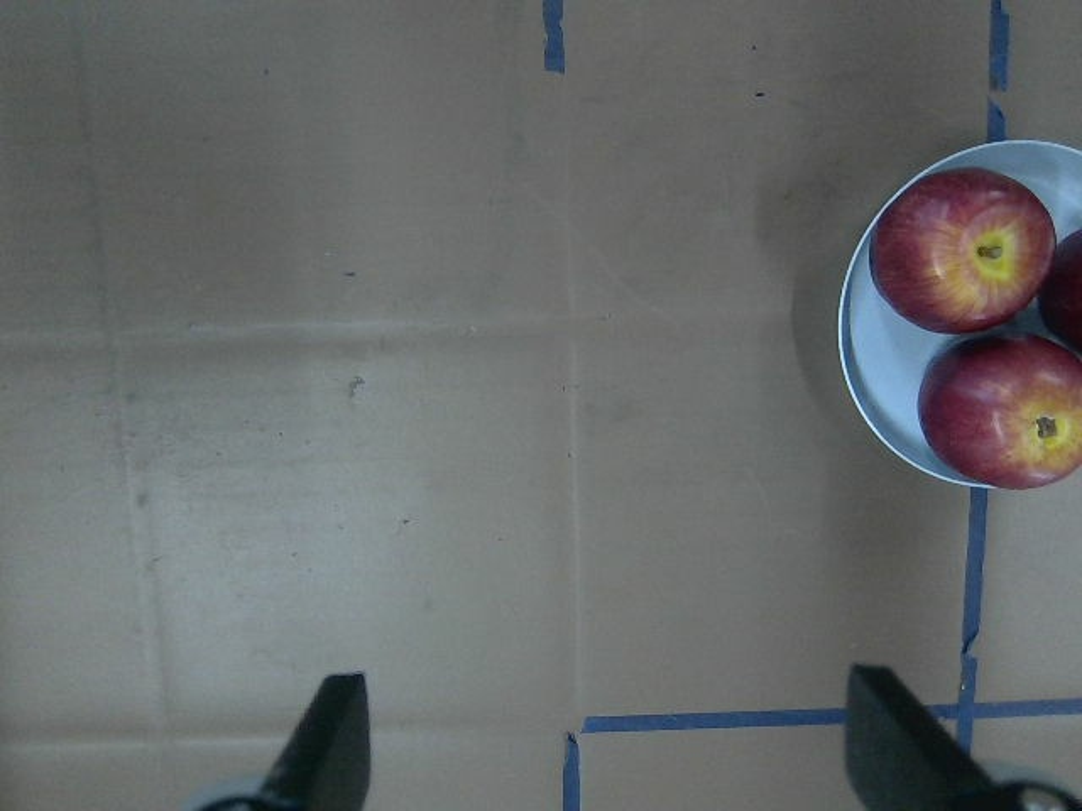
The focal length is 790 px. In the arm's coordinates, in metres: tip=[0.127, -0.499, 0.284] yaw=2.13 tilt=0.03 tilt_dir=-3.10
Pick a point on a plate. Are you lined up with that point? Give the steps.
Plate: at (885, 350)
Where the gripper would land: (563, 471)
Error right in the picture ≈ 0.172 m
Error up in the picture ≈ 0.063 m
Picture right, in the arm's axes = (cos(yaw), sin(yaw)) = (cos(2.13), sin(2.13)) = (-0.531, 0.848)
Picture up, in the arm's axes = (-sin(yaw), cos(yaw)) = (-0.848, -0.531)
Move = error right * picture right + error up * picture up = 0.172 * (-0.531, 0.848) + 0.063 * (-0.848, -0.531) = (-0.145, 0.112) m
New position = tip + move = (0.127, -0.499) + (-0.145, 0.112) = (-0.018, -0.387) m
Length of the move = sqrt((-0.145)^2 + 0.112^2) = 0.183 m
Lined up (within 0.02 m)? 0.183 >= 0.02, so no
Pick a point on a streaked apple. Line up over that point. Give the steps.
Streaked apple: at (964, 244)
Where the gripper would land: (563, 471)
Error right in the picture ≈ 0.180 m
Error up in the picture ≈ 0.112 m
Picture right, in the arm's axes = (cos(yaw), sin(yaw)) = (cos(2.13), sin(2.13)) = (-0.531, 0.848)
Picture up, in the arm's axes = (-sin(yaw), cos(yaw)) = (-0.848, -0.531)
Move = error right * picture right + error up * picture up = 0.180 * (-0.531, 0.848) + 0.112 * (-0.848, -0.531) = (-0.191, 0.093) m
New position = tip + move = (0.127, -0.499) + (-0.191, 0.093) = (-0.064, -0.406) m
Length of the move = sqrt((-0.191)^2 + 0.093^2) = 0.212 m
Already lined up (within 0.02 m)? 0.212 >= 0.02, so no
